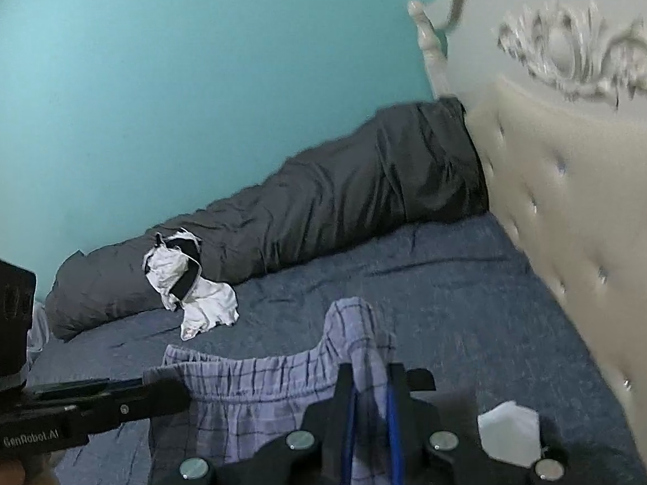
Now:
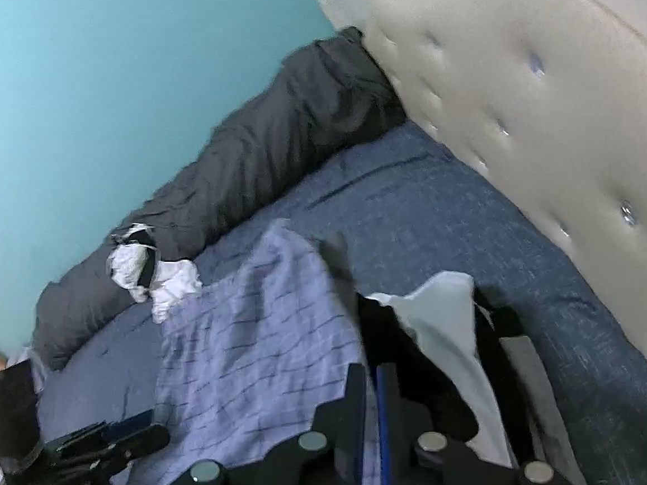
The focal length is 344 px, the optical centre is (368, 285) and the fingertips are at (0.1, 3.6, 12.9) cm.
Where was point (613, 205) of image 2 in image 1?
out of view
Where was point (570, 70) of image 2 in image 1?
out of view
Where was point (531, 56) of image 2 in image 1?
out of view
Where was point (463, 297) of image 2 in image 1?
[532, 438]
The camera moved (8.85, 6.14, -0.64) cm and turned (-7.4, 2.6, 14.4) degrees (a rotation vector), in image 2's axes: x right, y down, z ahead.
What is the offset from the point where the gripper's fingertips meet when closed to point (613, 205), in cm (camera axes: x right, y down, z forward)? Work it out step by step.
Same point in image 1: out of view, so can't triangulate
Estimated depth ~ 21.8 cm
Right of the camera ~ 19.6 cm
Down from the camera ~ -6.4 cm
From the fingertips = (right, down, depth) - fingertips = (19.6, -6.4, 21.8) - (0.1, 3.6, 12.9) = (19.5, -10.0, 8.9) cm
If I closed now, would that point be between the fingertips? no
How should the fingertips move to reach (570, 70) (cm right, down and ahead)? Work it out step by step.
Same point in image 1: out of view, so can't triangulate
Estimated depth ~ 17.6 cm
Right of the camera ~ 14.2 cm
Down from the camera ~ -15.2 cm
From the fingertips = (right, down, depth) - fingertips = (14.2, -15.2, 17.6) - (0.1, 3.6, 12.9) = (14.1, -18.8, 4.7) cm
If I closed now, would that point be between the fingertips? no
